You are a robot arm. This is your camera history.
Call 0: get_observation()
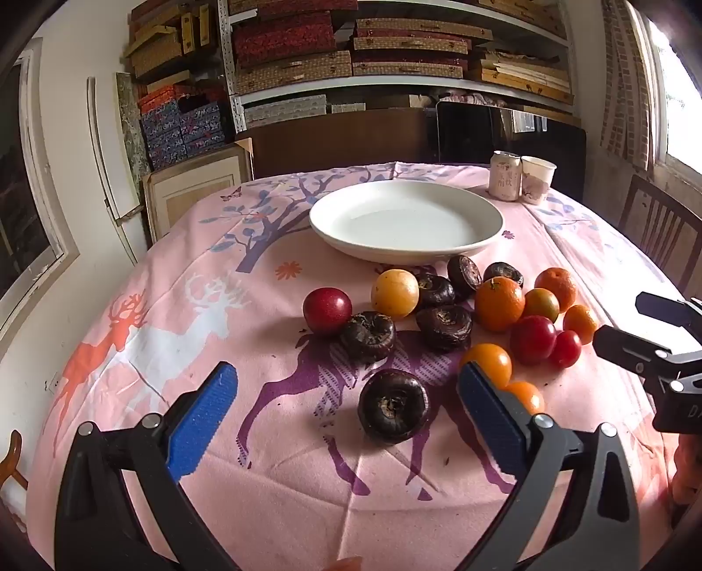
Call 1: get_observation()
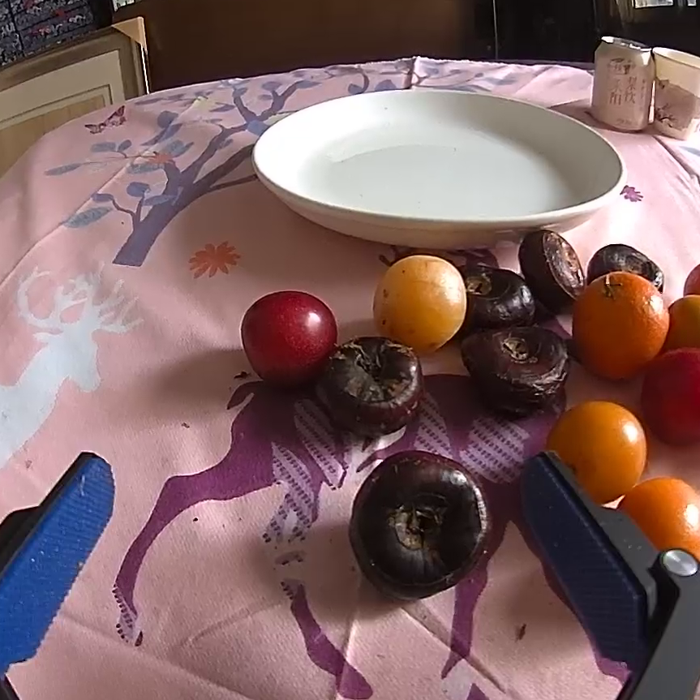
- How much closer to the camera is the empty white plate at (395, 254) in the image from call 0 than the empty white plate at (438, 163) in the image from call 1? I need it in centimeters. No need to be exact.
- 11 centimetres
